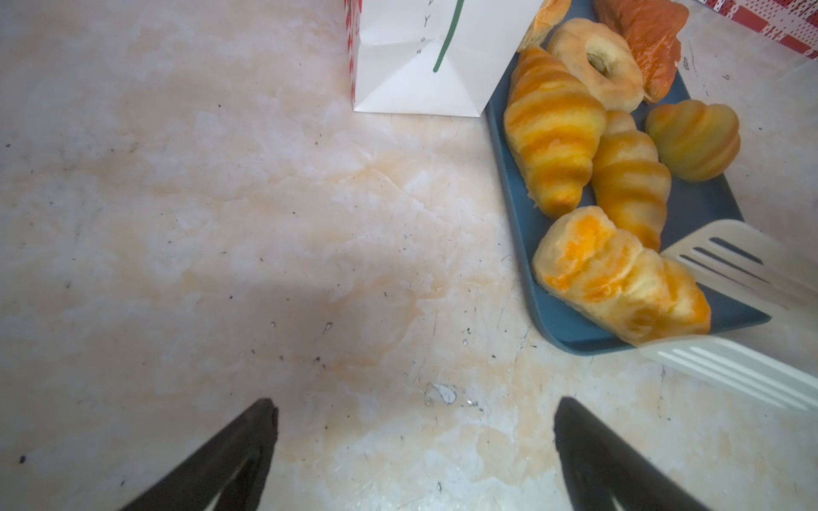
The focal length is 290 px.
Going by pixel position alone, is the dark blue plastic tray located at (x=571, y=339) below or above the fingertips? The dark blue plastic tray located at (x=571, y=339) appears above the fingertips in the picture.
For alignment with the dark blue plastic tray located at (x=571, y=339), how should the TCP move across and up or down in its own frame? The gripper should go 0.120 m right and 0.065 m down.
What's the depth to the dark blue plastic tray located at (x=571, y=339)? Maybe 0.218 m.
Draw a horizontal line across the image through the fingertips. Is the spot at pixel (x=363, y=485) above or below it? The spot at pixel (x=363, y=485) appears below the fingertips in the image.
